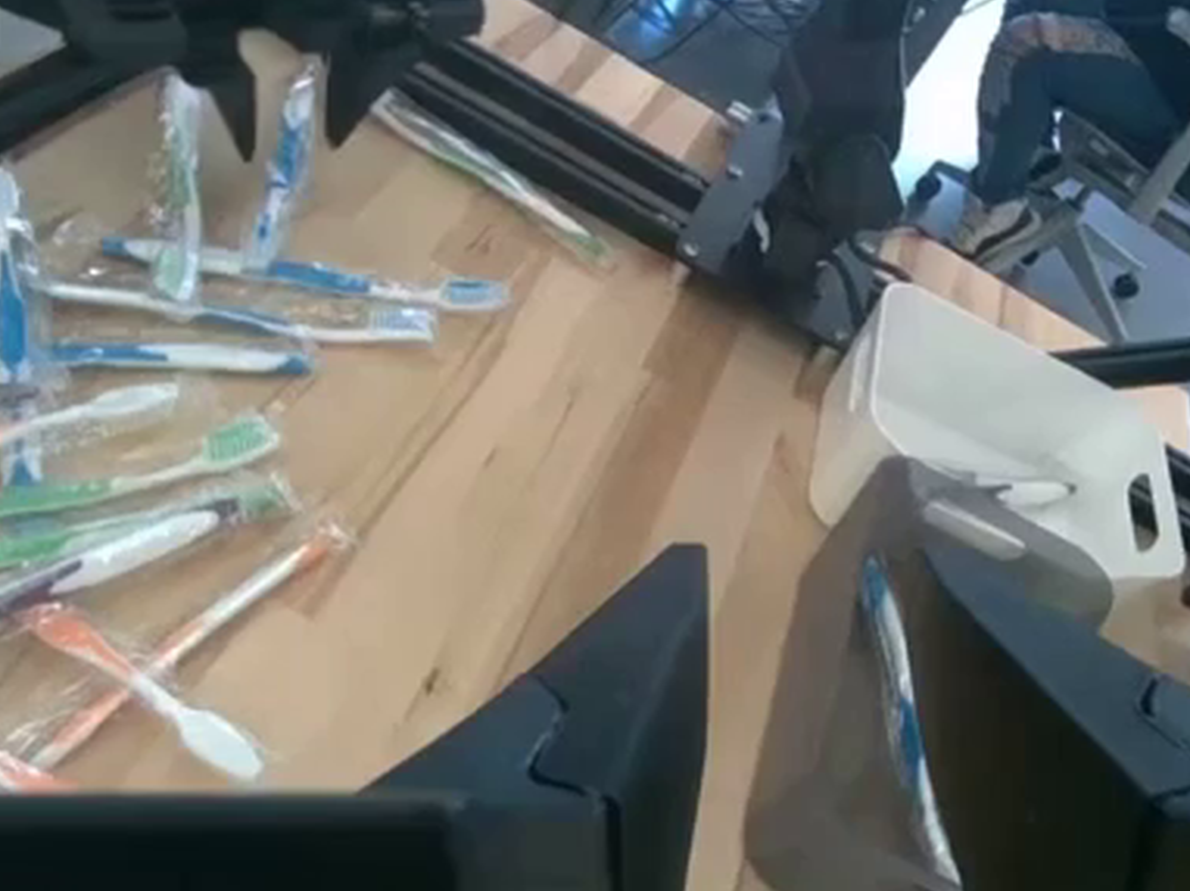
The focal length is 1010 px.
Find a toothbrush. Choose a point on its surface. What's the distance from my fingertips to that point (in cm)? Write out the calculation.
Where the fingertips would meet: at (826, 572), depth ≈ 11.0 cm
Toothbrush: at (216, 743), depth ≈ 35.2 cm
Ahead = object depth - fingertip depth = 35.2 - 11.0 = 24.2 cm
Right of the fingertips ≈ -19.1 cm
Down from the fingertips ≈ 10.3 cm
Distance = sqrt(ahead^2 + right^2 + down^2) = sqrt(24.2^2 + (-19.1)^2 + 10.3^2) = 32.5 cm
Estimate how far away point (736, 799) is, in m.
0.43
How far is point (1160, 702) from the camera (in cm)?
6.9
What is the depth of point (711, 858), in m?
0.41
